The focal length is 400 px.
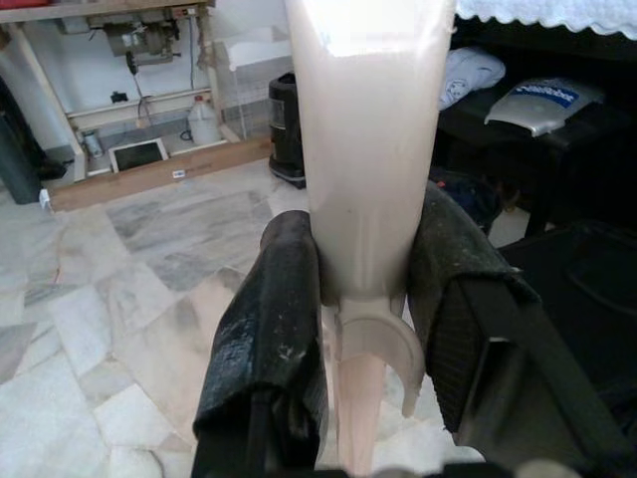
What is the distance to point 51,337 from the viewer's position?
3.591 ft

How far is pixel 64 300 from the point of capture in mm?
1213

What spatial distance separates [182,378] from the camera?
3.155ft

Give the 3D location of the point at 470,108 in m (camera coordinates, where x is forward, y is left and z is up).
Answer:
(1.031, -0.387, 0.321)

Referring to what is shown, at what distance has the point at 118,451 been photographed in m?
0.840

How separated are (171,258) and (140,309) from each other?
22.7 centimetres

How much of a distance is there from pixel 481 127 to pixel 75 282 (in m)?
1.274

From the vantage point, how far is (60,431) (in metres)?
0.880

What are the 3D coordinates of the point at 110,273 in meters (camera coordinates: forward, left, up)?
(1.295, 0.670, -0.129)

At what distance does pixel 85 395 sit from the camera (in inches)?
37.18

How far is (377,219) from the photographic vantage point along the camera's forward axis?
0.070m

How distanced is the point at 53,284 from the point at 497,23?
1494 mm

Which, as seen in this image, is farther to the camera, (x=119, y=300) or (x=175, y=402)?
(x=119, y=300)

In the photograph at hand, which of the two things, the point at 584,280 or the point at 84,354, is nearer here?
the point at 584,280

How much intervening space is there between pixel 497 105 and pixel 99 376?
1165 millimetres

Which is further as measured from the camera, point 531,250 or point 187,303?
point 187,303

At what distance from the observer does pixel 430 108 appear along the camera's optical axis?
0.064 metres

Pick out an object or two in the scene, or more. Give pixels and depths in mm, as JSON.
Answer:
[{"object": "handle", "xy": [368, 149], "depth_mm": 63}]
